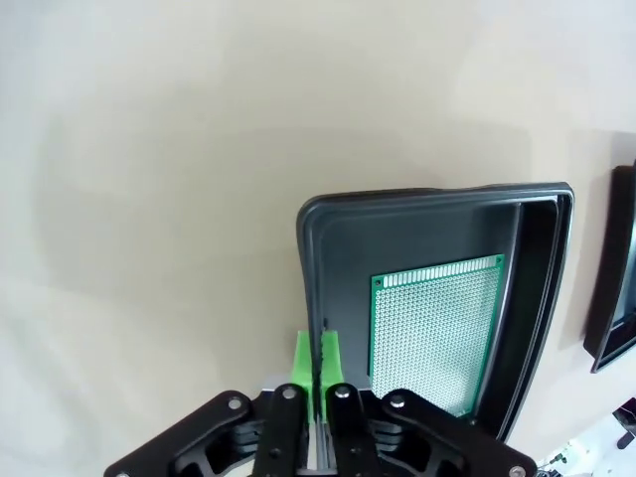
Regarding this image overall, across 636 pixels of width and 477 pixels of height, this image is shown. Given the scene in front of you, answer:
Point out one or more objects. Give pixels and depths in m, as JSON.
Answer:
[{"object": "green board", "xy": [437, 333], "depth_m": 0.174}, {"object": "black tray", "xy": [417, 199], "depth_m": 0.113}, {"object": "beige desk", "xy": [150, 199], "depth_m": 0.156}]

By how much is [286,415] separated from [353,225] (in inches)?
3.09

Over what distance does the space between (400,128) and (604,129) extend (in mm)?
176

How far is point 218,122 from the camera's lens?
0.496ft

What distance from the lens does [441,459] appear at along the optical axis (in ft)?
0.272

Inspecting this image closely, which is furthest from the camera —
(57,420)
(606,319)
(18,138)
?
(606,319)

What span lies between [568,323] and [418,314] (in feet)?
0.616

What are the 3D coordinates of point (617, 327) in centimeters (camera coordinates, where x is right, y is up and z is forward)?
(30.9, -8.7, 26.8)

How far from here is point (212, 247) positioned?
16.9cm

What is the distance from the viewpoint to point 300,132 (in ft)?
0.525

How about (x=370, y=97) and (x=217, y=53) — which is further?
(x=370, y=97)

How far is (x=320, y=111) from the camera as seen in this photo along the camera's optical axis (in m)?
0.158

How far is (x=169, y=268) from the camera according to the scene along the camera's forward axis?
16.8 cm

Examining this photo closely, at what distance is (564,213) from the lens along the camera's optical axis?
0.443ft

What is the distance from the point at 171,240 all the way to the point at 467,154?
16.0cm

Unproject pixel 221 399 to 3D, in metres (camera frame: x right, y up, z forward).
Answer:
(-0.030, -0.049, 0.101)

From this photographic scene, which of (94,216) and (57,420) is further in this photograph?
(57,420)

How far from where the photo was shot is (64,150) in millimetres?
138
